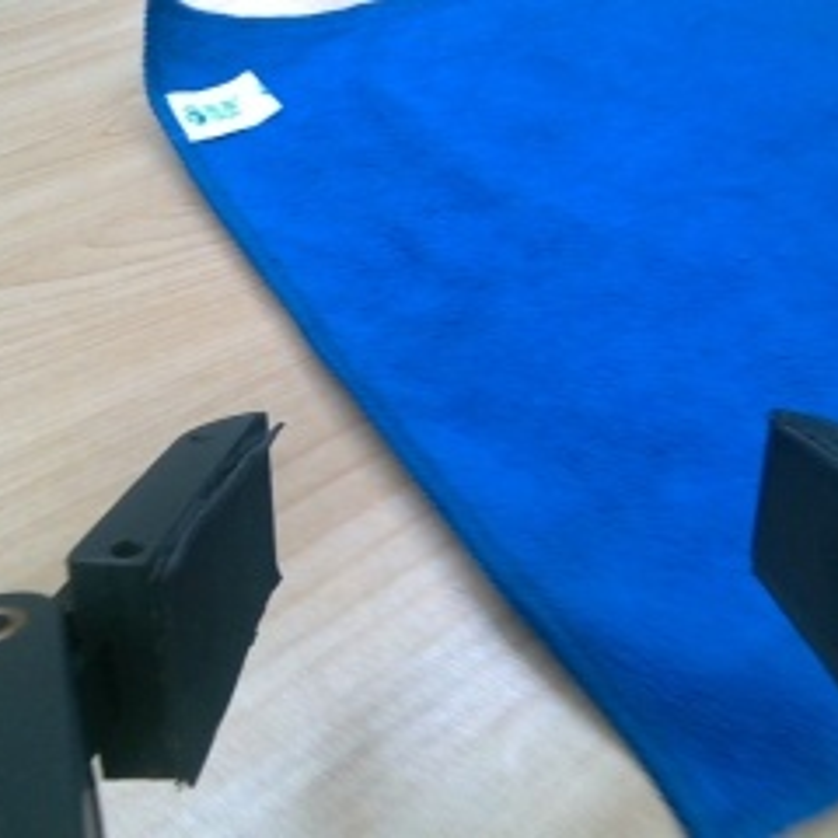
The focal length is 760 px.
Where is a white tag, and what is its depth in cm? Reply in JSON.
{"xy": [221, 109], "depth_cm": 25.7}
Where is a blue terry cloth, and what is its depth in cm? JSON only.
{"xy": [619, 221], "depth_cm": 22.7}
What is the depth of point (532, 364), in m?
0.19
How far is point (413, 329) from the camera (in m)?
0.20
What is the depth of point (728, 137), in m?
0.25
